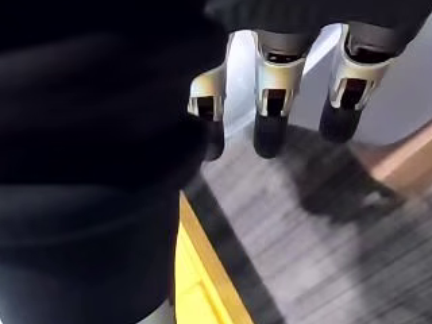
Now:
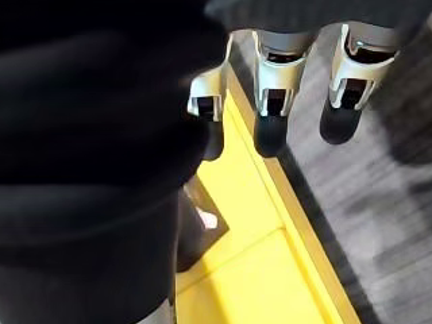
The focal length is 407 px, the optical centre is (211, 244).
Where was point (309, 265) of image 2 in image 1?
[228, 314]
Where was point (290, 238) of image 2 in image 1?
[207, 291]
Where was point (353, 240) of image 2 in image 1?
[277, 283]
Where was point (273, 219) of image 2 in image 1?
[191, 275]
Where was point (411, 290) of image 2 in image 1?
out of view
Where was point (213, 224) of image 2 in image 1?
hidden
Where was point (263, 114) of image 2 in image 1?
on the gripper
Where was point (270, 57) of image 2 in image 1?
on the gripper
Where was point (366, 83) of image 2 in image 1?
on the gripper
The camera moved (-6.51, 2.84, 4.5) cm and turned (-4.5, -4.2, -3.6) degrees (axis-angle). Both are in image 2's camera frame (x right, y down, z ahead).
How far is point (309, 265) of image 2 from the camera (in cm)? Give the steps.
In image 1: (228, 314)
Lens distortion: small
Without the rotation = (228, 314) rotated by (4.5, 4.2, 3.6) degrees = (254, 284)
Shift in x = 254 - 309 = -55 px
Pixels from centre = 254 - 211 = 43 px
Depth = (focal length * move right - pixels from centre * move ahead) / shift = (407 * (-6.51) - 43 * 4.5) / (-55) = (-2649.57 - 193.5) / (-55) = -2843.07 / (-55) = 51.7 cm
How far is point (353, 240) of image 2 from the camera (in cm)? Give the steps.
In image 1: (277, 283)
Lens distortion: small
Without the rotation = (277, 283) rotated by (4.5, 4.2, 3.6) degrees = (306, 256)
Shift in x = 306 - 353 = -47 px
Pixels from centre = 306 - 211 = 95 px
Depth = (focal length * move right - pixels from centre * move ahead) / shift = (407 * (-6.51) - 95 * 4.5) / (-47) = (-2649.57 - 427.5) / (-47) = -3077.07 / (-47) = 65.5 cm
